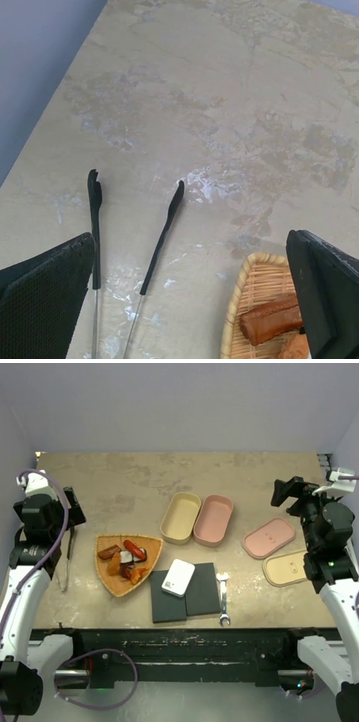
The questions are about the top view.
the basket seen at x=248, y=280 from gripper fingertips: 19.6 centimeters
